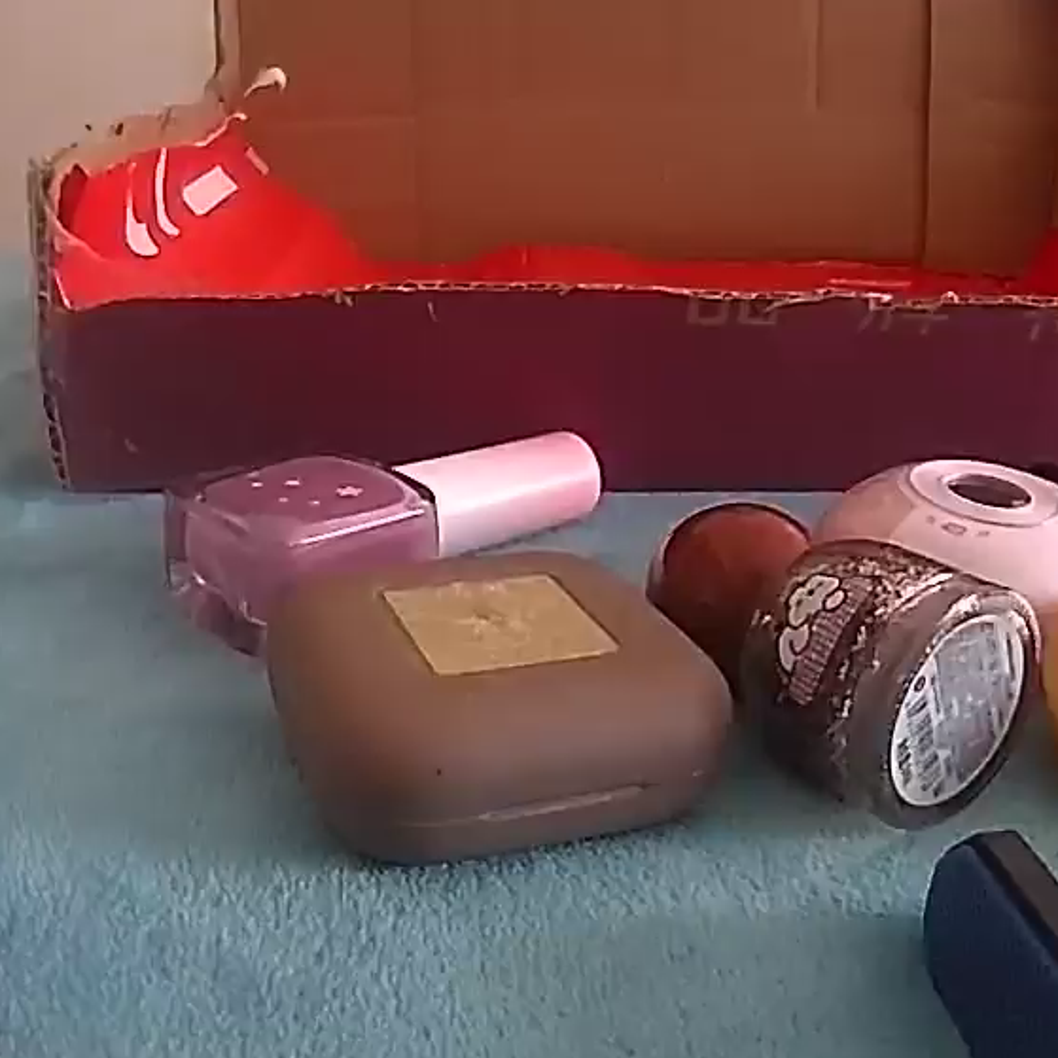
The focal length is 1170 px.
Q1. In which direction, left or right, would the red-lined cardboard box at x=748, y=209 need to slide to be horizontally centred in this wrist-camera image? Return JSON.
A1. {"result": "left"}

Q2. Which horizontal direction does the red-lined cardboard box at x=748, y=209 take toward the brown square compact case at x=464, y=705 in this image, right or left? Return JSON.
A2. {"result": "left"}

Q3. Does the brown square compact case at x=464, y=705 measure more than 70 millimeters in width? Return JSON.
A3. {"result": false}

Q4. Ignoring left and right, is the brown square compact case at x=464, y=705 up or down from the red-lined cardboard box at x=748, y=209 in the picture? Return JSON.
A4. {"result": "down"}

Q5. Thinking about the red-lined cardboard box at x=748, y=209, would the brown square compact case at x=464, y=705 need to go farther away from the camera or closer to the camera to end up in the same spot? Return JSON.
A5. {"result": "farther"}

